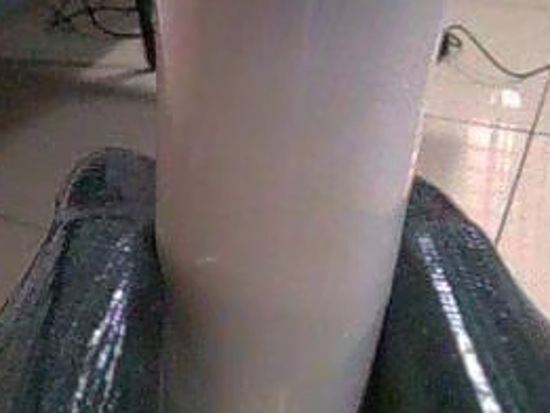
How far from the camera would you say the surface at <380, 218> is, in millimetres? 67
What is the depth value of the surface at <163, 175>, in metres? 0.069
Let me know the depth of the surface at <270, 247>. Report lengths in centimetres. 6.6
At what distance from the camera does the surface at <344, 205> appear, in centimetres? 6.4
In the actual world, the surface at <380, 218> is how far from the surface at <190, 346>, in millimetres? 20
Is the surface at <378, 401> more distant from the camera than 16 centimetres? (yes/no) No
